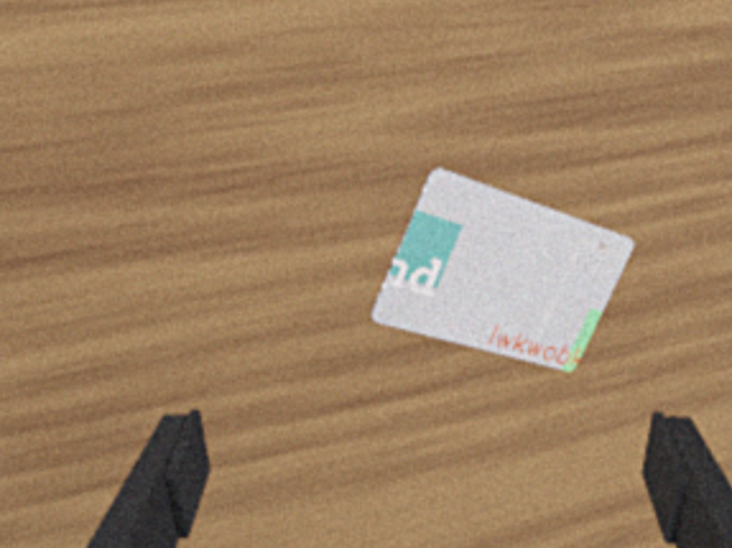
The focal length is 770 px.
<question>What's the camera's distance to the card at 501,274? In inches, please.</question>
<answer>About 10.2 in from the camera.</answer>
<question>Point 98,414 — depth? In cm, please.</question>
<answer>It's about 23.5 cm away.</answer>
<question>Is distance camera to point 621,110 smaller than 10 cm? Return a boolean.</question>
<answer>False</answer>
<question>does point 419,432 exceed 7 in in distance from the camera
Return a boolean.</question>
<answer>True</answer>
